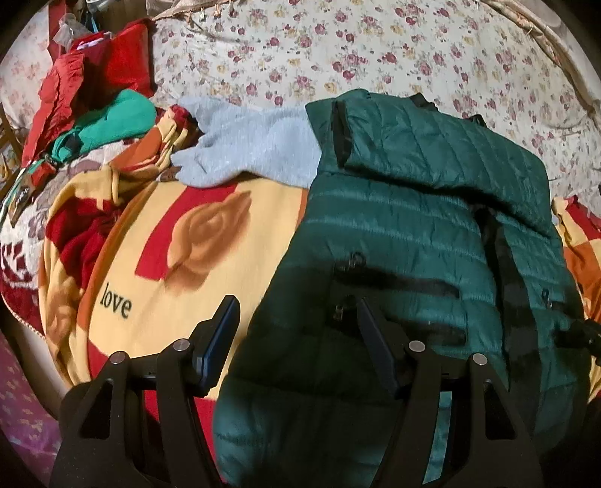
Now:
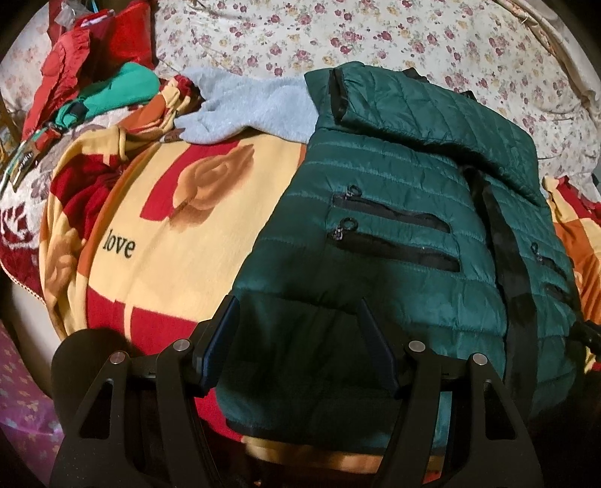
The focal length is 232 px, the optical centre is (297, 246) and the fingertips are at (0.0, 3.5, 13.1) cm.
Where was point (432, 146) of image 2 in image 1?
[443, 190]
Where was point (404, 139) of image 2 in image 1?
[413, 183]
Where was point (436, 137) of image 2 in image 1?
[447, 180]
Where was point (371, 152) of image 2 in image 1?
[377, 203]
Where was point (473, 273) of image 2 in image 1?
[478, 344]
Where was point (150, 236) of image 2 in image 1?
[146, 297]
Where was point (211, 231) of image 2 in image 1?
[207, 298]
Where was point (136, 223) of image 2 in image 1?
[132, 280]
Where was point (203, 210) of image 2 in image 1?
[198, 273]
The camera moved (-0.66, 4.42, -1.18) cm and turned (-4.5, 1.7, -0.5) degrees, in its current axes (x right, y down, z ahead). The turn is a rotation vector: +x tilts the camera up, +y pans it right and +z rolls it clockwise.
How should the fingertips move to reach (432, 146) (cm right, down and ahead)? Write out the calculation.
Match in image 1: (443, 190)
Lens distortion: too large to triangulate
Depth by eye ~ 24.4 cm
Right of the camera ~ 17.5 cm
Down from the camera ~ -12.9 cm
Offset = (right, down, depth) - fingertips = (17.5, -12.9, 24.4) - (0.0, 3.5, 13.1) = (17.5, -16.4, 11.3) cm
Is that point where the fingertips would close? no
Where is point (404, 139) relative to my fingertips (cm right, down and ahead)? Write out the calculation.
Match in image 1: (413, 183)
Lens distortion: too large to triangulate
Depth by eye ~ 24.6 cm
Right of the camera ~ 13.4 cm
Down from the camera ~ -13.3 cm
Offset = (right, down, depth) - fingertips = (13.4, -13.3, 24.6) - (0.0, 3.5, 13.1) = (13.4, -16.8, 11.5) cm
Is that point where the fingertips would close? no
